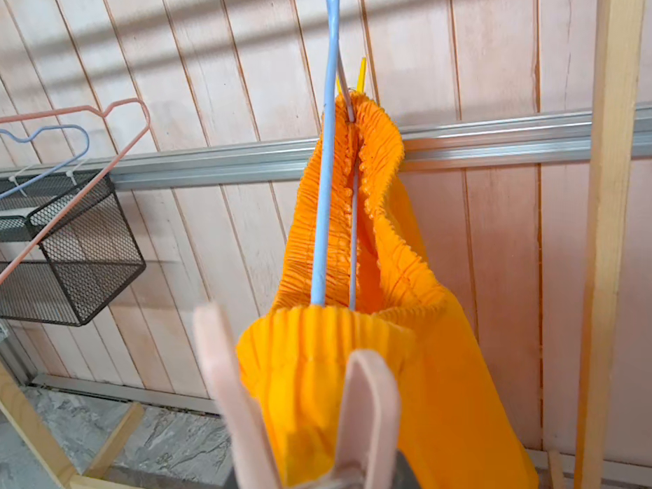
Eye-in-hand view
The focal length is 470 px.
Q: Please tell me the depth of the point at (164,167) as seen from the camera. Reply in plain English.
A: The point at (164,167) has a depth from the camera of 52.8 centimeters.
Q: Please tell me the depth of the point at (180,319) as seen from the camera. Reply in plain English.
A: The point at (180,319) has a depth from the camera of 70.7 centimeters.
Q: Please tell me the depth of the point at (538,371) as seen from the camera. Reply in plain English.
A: The point at (538,371) has a depth from the camera of 52.9 centimeters.
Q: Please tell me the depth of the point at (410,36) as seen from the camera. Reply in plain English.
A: The point at (410,36) has a depth from the camera of 40.2 centimeters.
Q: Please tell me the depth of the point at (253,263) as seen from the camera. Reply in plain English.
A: The point at (253,263) has a depth from the camera of 60.3 centimeters.
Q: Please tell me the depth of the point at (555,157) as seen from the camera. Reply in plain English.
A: The point at (555,157) has a depth from the camera of 38.7 centimeters.
